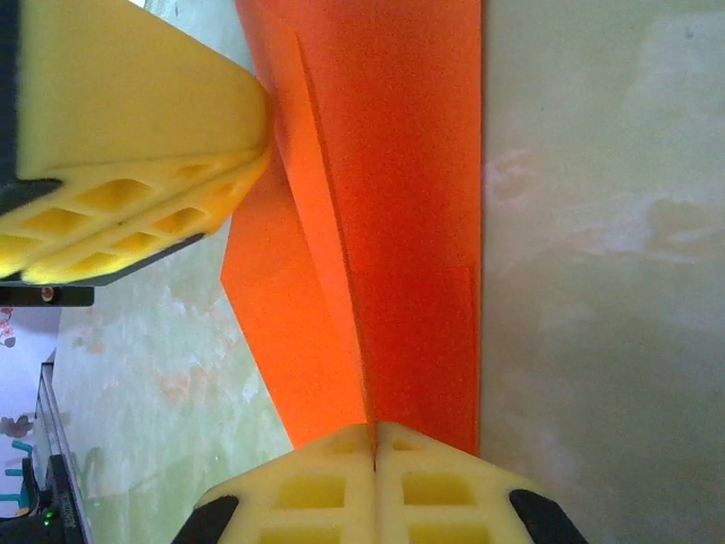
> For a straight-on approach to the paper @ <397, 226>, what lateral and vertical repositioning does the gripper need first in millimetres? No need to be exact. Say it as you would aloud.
right: five millimetres; up: thirty-nine millimetres
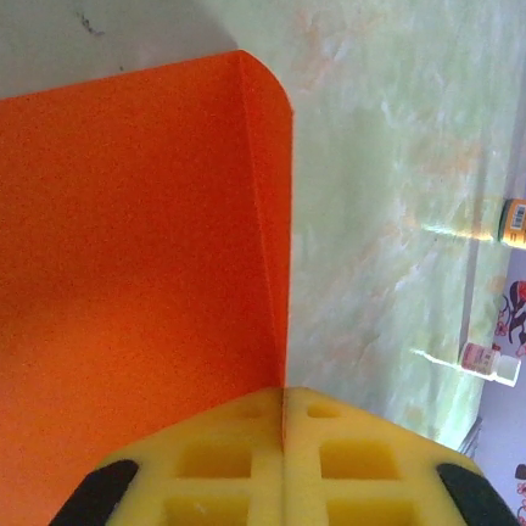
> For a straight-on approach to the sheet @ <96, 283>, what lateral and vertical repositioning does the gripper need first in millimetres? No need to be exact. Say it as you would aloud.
left: forty-three millimetres; up: nine millimetres
